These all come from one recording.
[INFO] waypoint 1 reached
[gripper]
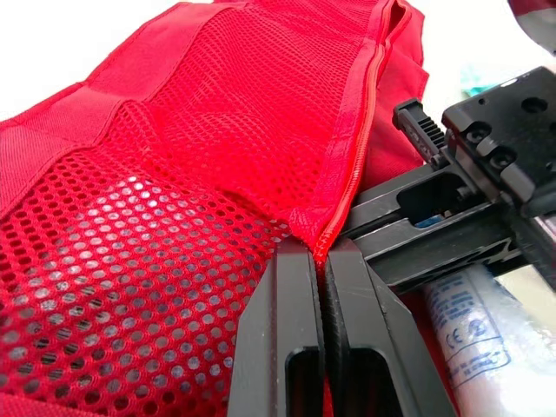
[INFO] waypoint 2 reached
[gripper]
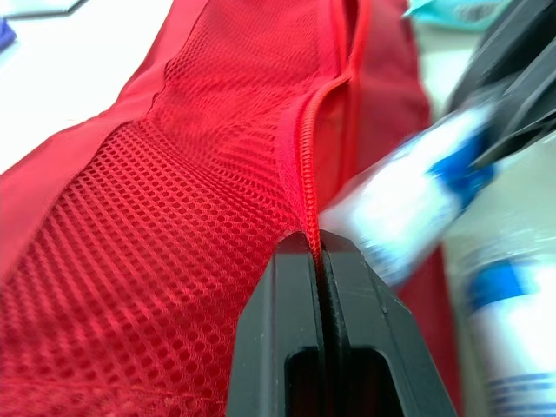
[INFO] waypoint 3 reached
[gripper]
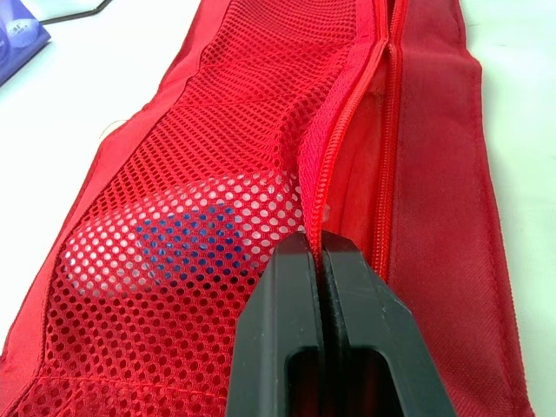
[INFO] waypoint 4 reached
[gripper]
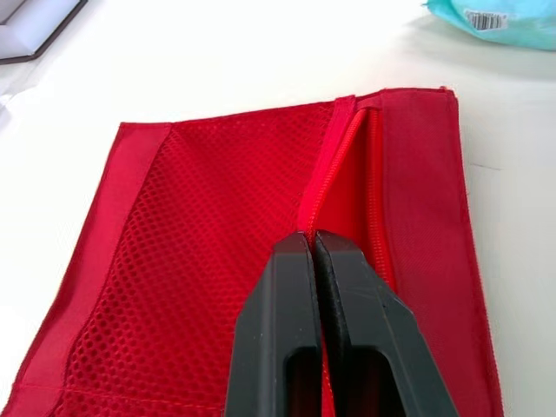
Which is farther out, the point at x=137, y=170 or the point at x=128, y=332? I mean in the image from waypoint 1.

the point at x=137, y=170

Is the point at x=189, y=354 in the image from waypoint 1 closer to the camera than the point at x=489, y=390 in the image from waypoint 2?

yep

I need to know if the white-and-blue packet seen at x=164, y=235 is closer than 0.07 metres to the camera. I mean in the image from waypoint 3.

nope

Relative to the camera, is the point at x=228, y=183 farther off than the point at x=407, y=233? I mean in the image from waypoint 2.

yep

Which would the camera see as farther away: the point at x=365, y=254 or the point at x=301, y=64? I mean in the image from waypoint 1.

the point at x=301, y=64

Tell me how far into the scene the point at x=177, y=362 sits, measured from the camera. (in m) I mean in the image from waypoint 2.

about 0.090 metres

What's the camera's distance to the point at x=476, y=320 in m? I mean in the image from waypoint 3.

about 0.095 metres

